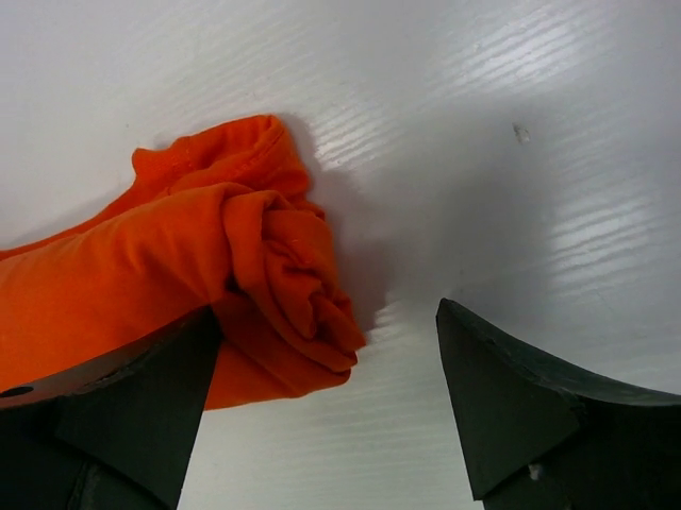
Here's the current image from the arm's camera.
Can you tell if point (225, 101) is more than 3 in away from the camera?
a. No b. Yes
b
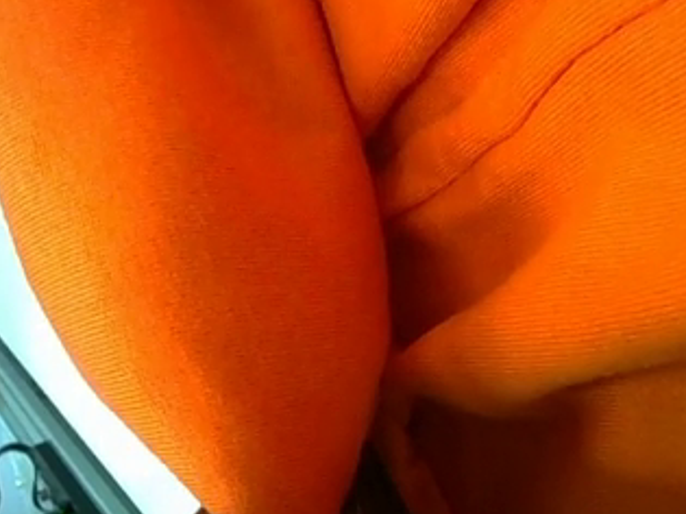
Can you tell if point (366, 162) is more than 3 in away from the camera?
a. Yes b. No
a
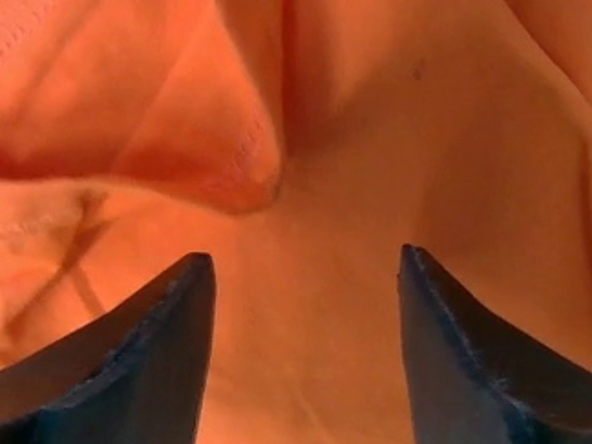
Can you tell if point (101, 300) is more than 16 in away from the camera?
a. No b. Yes
a
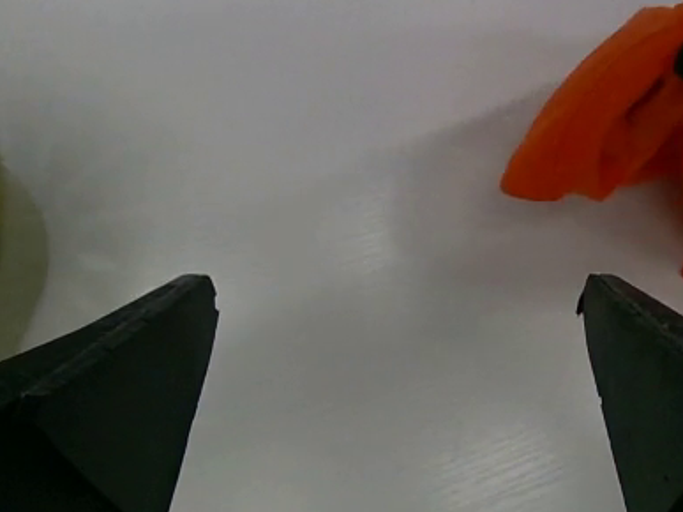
Can you tell if point (71, 163) is more than 30 in away from the camera?
a. Yes b. No
b
